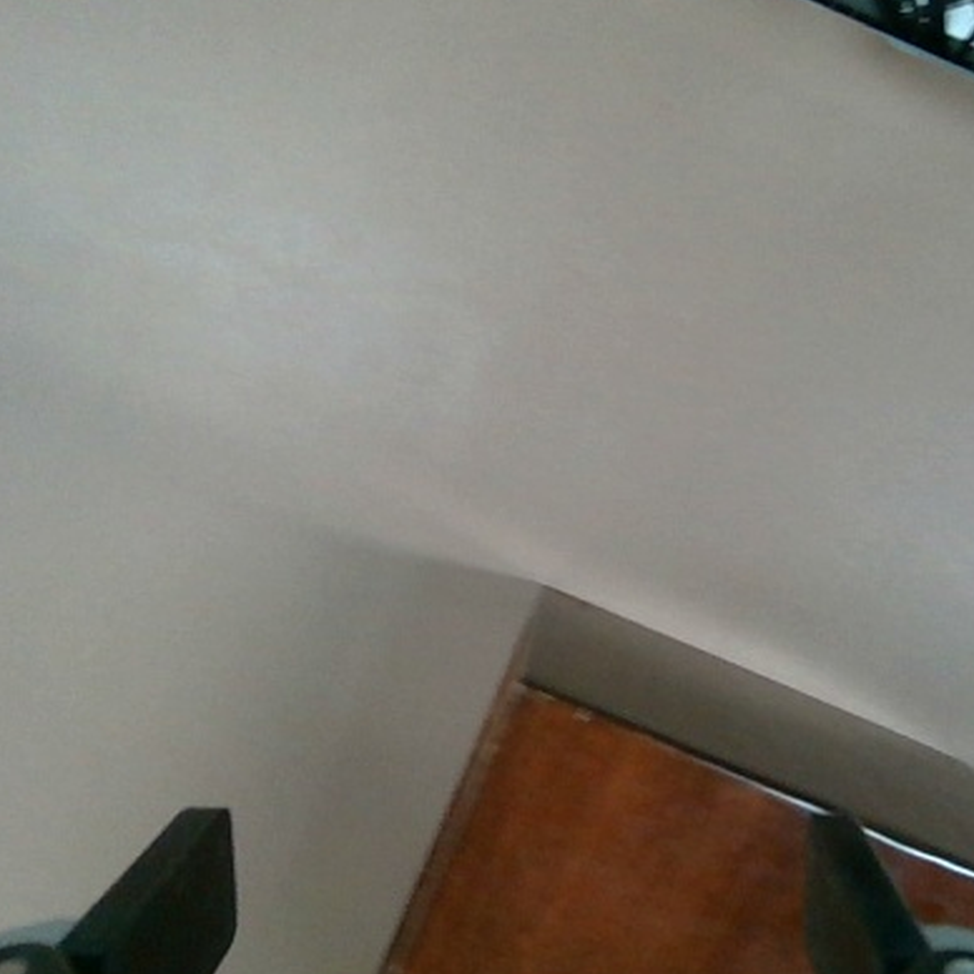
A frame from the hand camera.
### Where do I need to move, side to side and up and down, to be pointing at the reddish-brown box at pixel 651,940? Use millimetres. Format: JSON Count left and down as positive.
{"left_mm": -35, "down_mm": 109}

### The reddish-brown box at pixel 651,940 — depth? Use millimetres. Format: JSON
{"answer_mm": 341}

